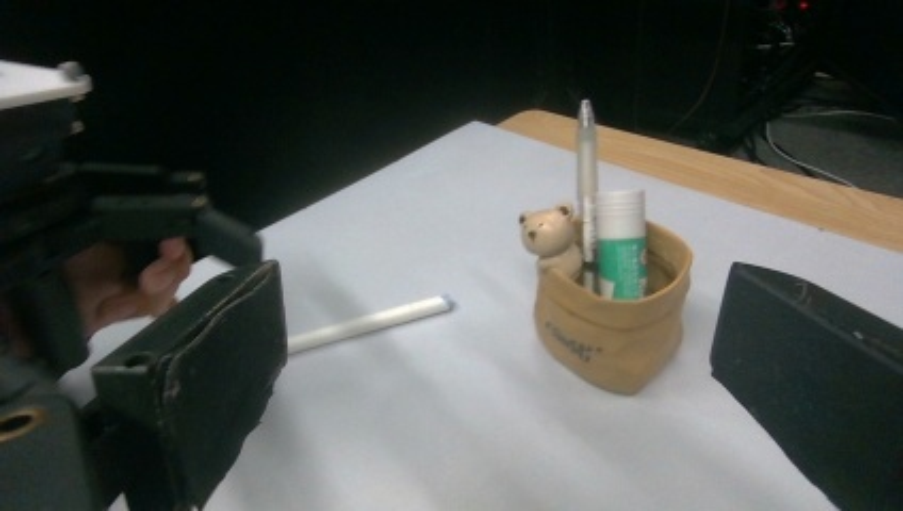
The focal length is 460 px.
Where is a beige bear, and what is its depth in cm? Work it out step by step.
Pixel: (546, 226)
Endpoints: (544, 209), (555, 267)
Span in the image = √((555 − 544)² + (267 − 209)²) = 59 px
True span ≈ 3.1 cm
Depth = focal length × true span / span in the image = 460 × 3.1 / 59 = 24.2 cm
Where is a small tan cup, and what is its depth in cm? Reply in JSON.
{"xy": [612, 337], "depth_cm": 23.4}
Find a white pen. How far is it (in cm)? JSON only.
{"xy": [399, 314], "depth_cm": 33.7}
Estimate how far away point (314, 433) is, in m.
0.285
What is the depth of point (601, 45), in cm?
141.0
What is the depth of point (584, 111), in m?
0.259
